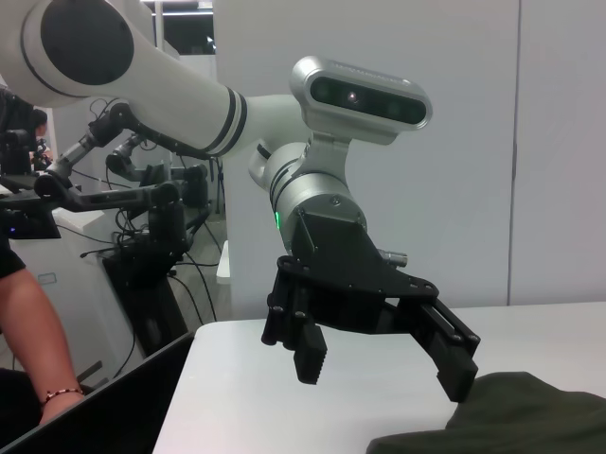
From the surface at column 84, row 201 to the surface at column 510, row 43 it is 1245 mm.
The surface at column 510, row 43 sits 737 mm from the camera.
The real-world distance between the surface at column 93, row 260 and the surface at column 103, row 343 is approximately 277 mm.
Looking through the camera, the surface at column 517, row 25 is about 732 mm away.
